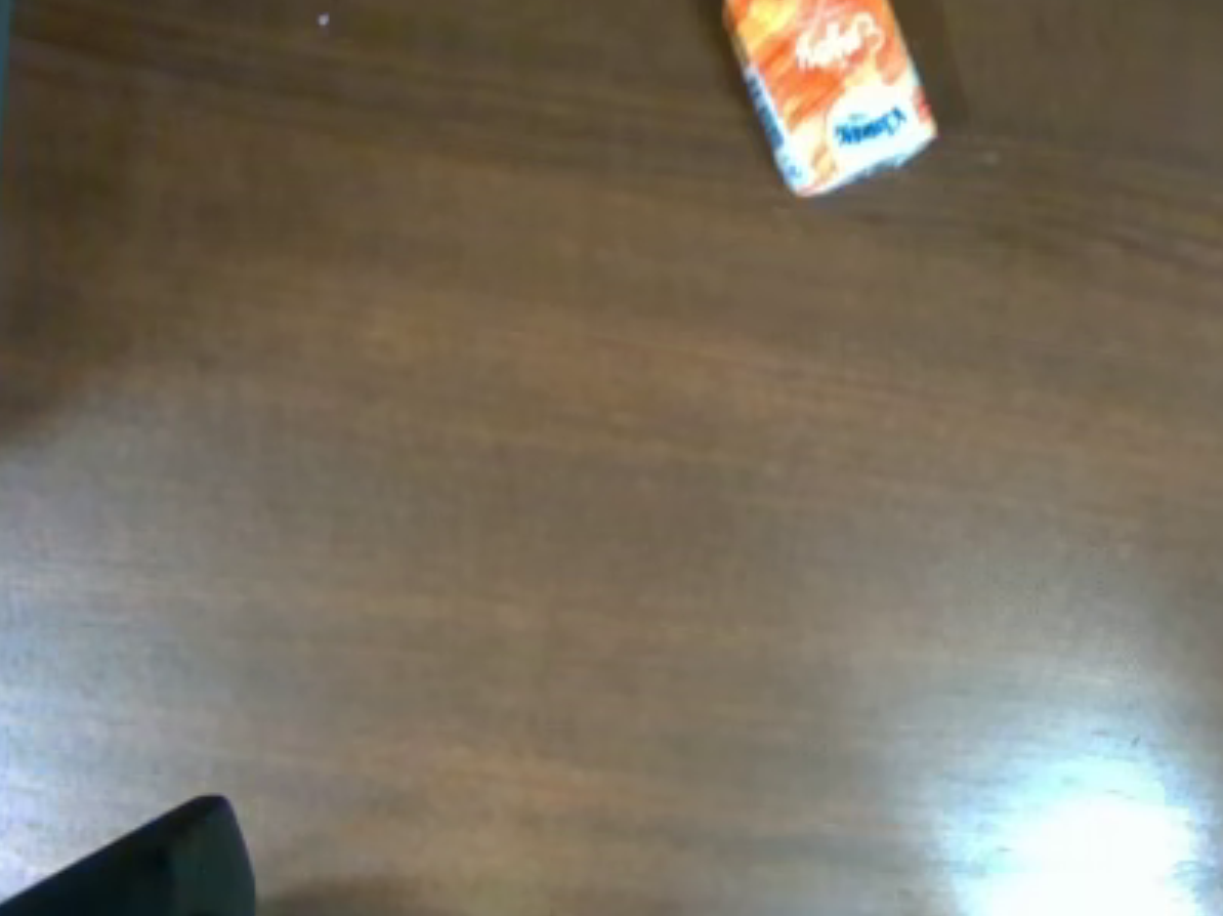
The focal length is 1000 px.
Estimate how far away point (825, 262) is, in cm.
37.9
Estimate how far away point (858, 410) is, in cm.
38.9
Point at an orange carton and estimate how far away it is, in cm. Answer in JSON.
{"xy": [812, 19], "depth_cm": 33.9}
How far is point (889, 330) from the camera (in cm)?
38.6
